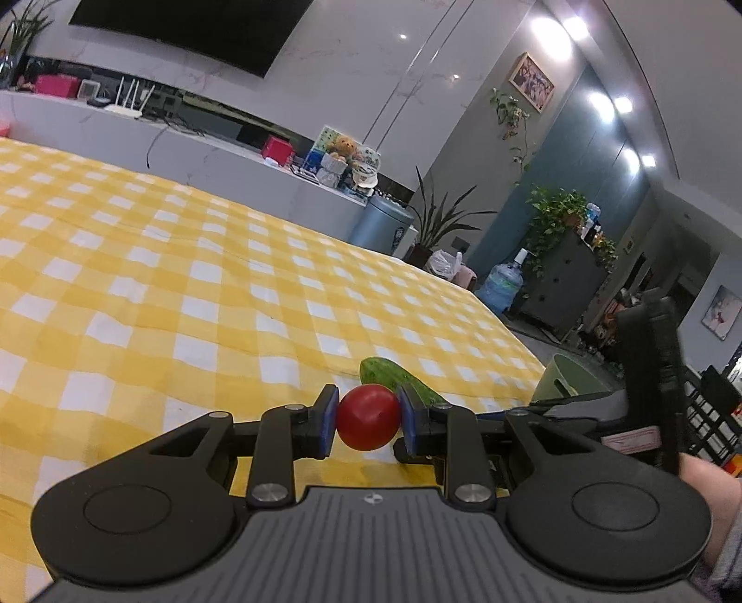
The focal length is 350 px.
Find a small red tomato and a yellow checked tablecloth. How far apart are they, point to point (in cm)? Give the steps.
Small red tomato: at (367, 426), depth ≈ 12.5 cm
Yellow checked tablecloth: at (186, 302), depth ≈ 24.1 cm
Difference in the image plane ≈ 15.1 cm
Depth difference = 24.1 − 12.5 = 11.6 cm
Straight-line distance = √(difference in the image plane² + depth difference²) = √(15.1² + 11.6²) = 19.0 cm
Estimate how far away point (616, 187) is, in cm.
284.5
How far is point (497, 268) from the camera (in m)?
2.514
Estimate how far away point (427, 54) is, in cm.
161.3
